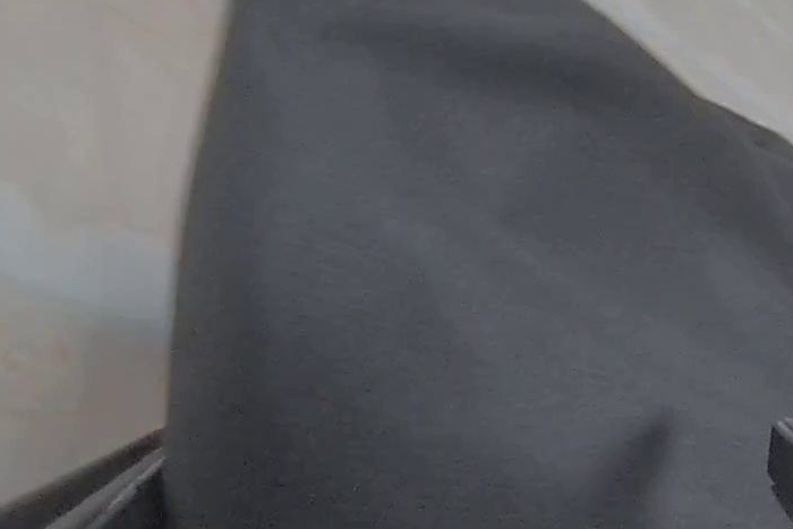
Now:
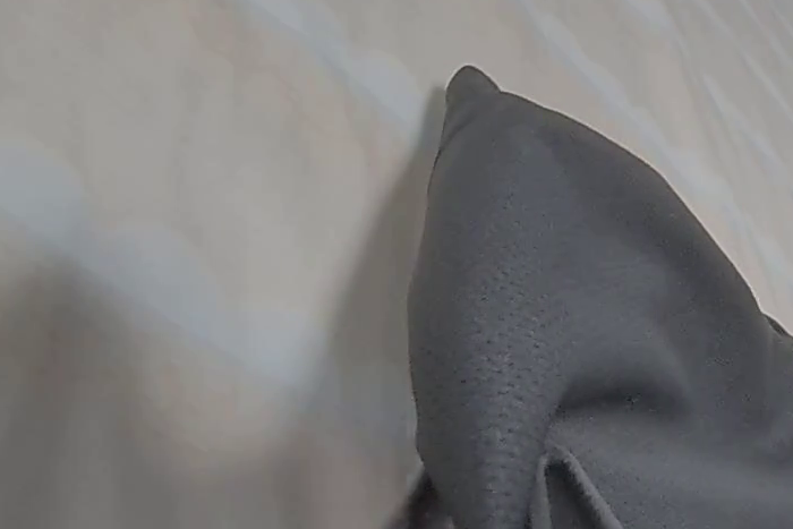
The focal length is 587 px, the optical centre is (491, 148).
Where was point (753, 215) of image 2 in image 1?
out of view
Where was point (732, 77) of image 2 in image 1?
out of view
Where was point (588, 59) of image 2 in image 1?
out of view
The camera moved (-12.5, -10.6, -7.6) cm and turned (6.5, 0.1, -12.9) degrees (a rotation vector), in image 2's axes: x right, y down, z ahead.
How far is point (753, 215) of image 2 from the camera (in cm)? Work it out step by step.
Match in image 1: out of view, so can't triangulate
Estimated depth ≈ 29.1 cm
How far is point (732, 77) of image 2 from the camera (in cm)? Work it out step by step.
Match in image 1: out of view, so can't triangulate
Estimated depth ≈ 34.6 cm
